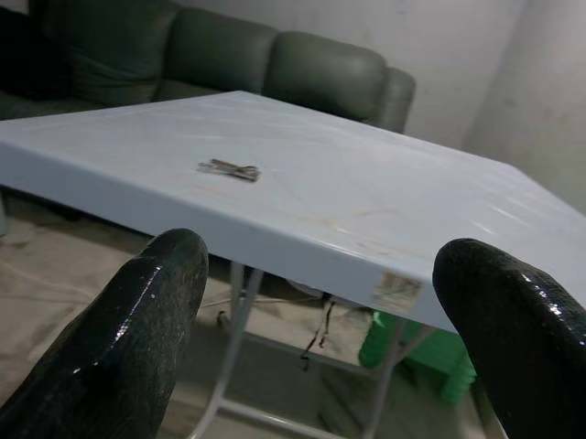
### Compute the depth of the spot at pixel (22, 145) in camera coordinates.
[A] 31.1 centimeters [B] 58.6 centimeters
[A]

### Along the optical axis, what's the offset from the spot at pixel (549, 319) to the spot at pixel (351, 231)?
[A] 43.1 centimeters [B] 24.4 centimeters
[B]

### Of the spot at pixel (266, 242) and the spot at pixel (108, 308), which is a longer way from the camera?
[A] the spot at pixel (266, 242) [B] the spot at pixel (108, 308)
[A]

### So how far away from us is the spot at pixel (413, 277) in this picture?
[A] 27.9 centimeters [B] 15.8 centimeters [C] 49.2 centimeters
[A]

